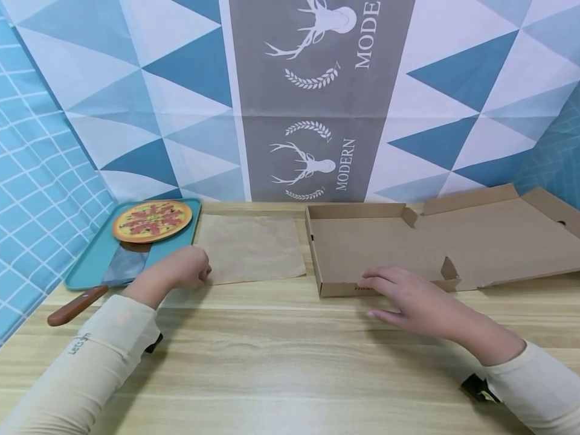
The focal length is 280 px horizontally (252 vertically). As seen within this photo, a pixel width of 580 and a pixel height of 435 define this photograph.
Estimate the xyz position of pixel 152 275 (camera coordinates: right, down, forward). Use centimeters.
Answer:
(-19.2, 9.0, 39.1)

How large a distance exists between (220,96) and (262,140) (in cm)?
12.8

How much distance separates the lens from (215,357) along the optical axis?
409 mm

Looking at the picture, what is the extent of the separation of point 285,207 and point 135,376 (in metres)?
0.48

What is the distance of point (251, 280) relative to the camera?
0.53 metres

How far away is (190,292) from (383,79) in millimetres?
563

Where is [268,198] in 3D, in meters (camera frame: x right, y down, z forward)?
(-0.057, -0.056, 0.750)

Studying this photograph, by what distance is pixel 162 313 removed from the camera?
0.47m

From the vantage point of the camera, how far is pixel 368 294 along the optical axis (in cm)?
49.7

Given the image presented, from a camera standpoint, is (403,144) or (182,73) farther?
(403,144)

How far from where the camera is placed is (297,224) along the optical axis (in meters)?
0.66

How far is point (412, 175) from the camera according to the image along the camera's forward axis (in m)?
0.68

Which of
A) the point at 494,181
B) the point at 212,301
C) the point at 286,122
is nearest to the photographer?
the point at 212,301

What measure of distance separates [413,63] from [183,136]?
1.606 feet

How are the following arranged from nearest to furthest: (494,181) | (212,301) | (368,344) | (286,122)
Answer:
(368,344) → (212,301) → (286,122) → (494,181)

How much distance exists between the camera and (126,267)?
2.640 ft

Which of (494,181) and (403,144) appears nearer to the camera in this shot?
(403,144)

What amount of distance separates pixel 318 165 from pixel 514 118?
405 millimetres

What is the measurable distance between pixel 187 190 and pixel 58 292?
14.06 inches

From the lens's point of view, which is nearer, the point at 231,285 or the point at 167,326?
the point at 167,326

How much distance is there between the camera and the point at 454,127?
0.59 metres

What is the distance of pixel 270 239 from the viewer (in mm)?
619

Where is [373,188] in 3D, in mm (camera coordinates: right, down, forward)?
(210, -81, 710)
